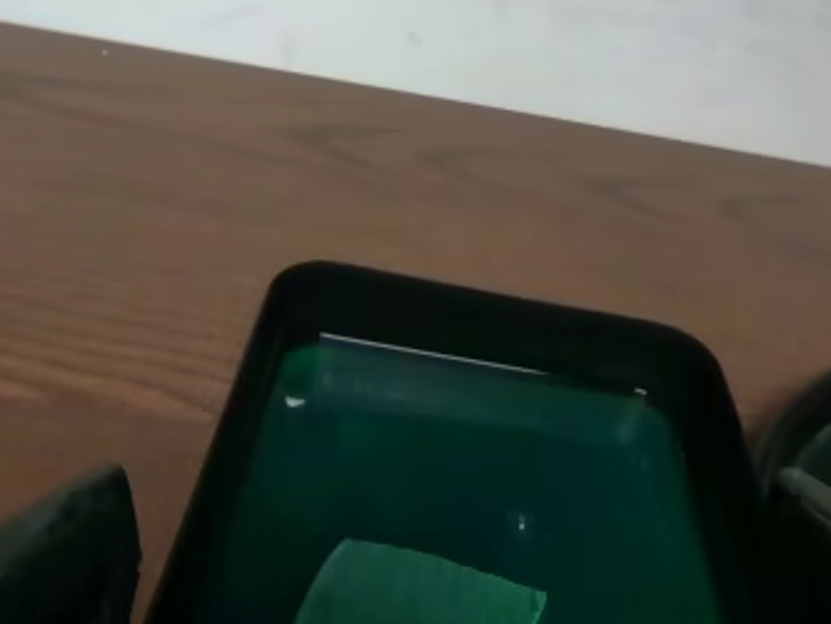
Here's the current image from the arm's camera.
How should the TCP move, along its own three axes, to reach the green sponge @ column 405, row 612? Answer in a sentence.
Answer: The fingertips will meet the green sponge @ column 405, row 612 after a gripper-frame move of 1.1 cm to the left, 12.8 cm down and 8.6 cm forward.
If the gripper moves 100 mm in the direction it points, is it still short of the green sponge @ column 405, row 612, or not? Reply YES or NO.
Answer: NO
